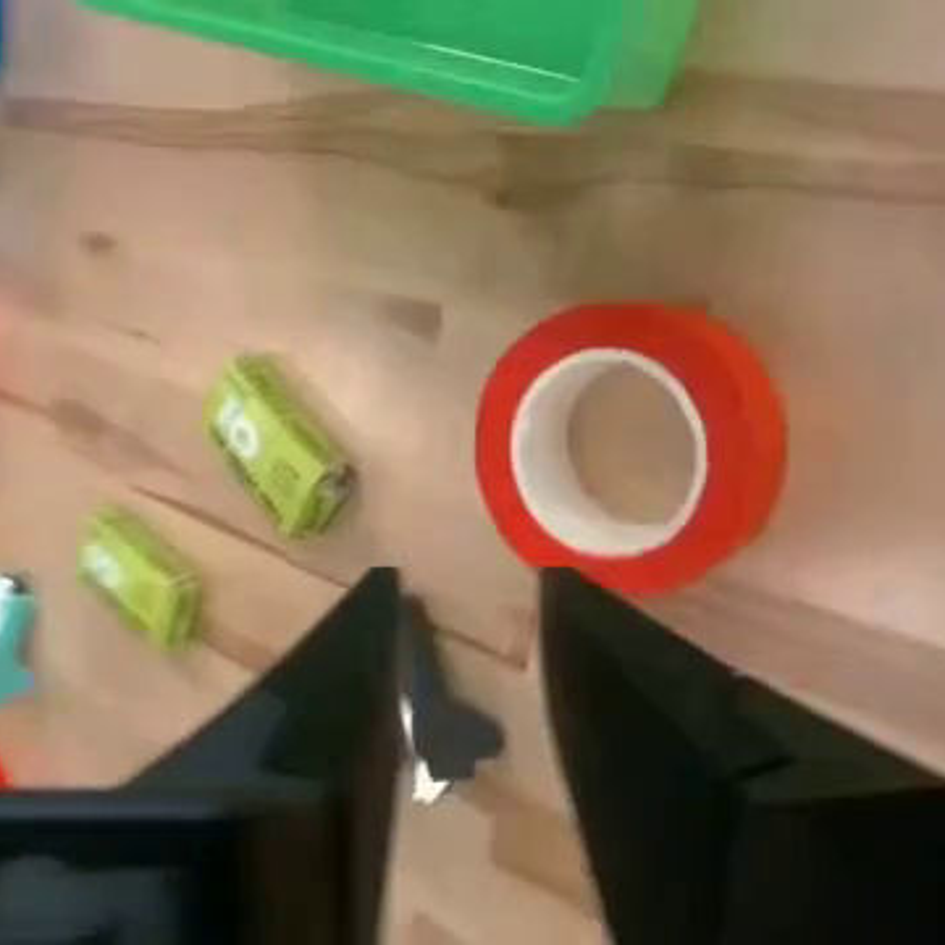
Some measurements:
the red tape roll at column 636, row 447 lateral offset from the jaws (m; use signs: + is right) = 0.04
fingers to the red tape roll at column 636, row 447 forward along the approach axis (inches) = 4
